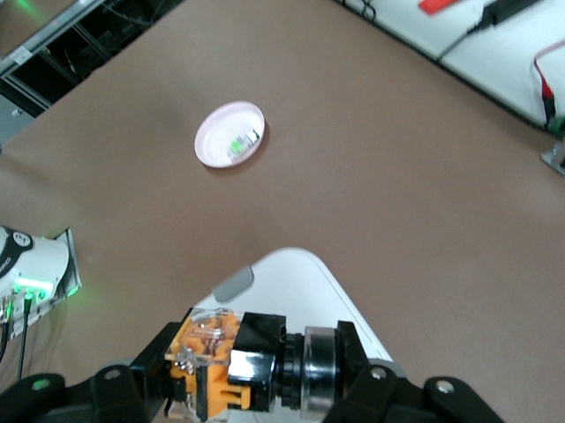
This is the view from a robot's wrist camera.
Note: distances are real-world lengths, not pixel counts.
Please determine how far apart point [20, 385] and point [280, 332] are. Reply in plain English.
Close to 8.7 centimeters.

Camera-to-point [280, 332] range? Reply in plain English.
It's roughly 14.0 centimeters from the lens.

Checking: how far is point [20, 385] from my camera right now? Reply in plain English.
Looks like 10.4 centimeters.

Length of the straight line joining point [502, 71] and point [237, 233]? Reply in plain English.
Around 61.6 centimeters, point to point.

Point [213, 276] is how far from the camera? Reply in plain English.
Point [213, 276] sits about 68.5 centimeters away.

